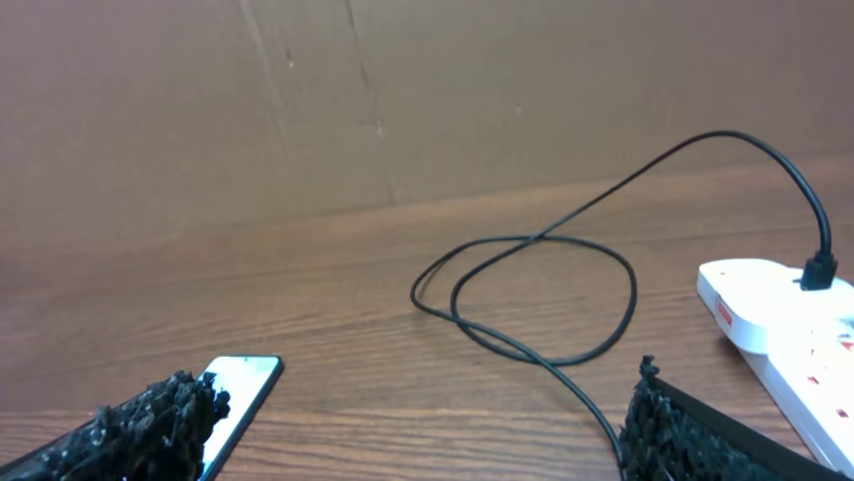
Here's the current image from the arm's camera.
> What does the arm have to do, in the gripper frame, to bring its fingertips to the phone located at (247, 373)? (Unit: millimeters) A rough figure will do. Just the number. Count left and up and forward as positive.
+153, -189, +218
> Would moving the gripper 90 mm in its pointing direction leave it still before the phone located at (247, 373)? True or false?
true
